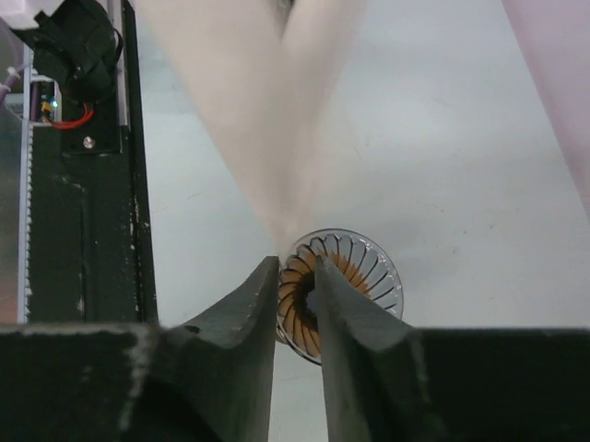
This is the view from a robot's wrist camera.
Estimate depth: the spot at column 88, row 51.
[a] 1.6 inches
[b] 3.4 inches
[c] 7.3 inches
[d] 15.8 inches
d
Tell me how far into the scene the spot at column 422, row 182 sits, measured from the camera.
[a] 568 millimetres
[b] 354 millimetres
a
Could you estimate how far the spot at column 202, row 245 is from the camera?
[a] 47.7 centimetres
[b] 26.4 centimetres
a
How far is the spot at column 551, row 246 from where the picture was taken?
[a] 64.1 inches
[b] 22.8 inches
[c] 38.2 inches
b
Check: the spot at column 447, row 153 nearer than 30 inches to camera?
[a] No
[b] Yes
b
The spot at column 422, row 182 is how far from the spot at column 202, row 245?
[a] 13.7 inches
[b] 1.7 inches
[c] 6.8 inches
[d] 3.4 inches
a
